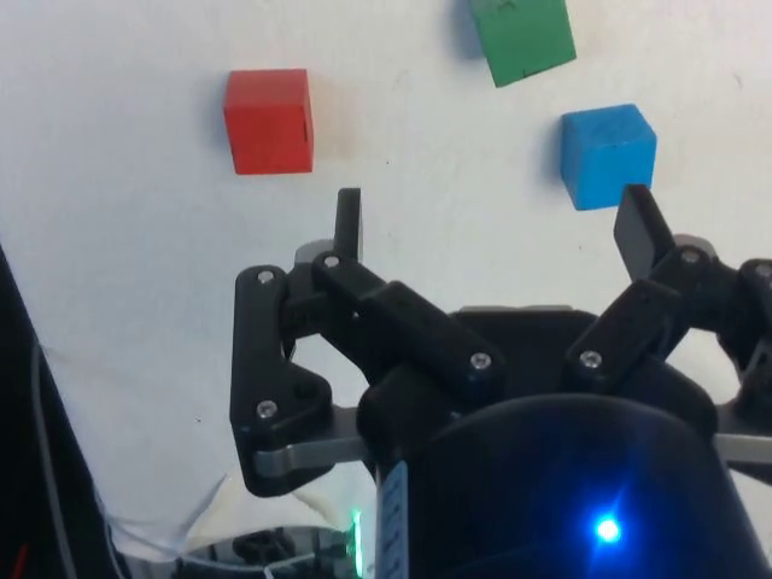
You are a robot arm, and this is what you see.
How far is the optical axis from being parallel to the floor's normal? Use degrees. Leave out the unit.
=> 40
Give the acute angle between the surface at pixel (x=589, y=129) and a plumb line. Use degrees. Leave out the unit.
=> 1
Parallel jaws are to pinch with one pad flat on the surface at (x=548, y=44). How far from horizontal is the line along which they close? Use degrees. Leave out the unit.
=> 88
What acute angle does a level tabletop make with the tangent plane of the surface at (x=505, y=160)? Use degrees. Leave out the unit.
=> 0
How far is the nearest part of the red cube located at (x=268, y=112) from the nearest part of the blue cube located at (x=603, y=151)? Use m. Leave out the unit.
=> 0.173
